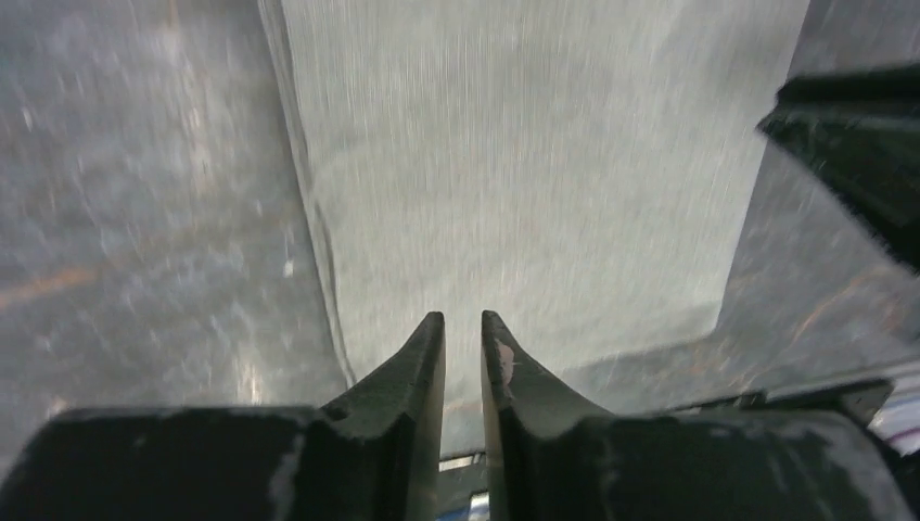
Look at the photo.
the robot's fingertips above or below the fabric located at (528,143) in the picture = below
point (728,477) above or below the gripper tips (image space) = below
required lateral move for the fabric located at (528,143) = right
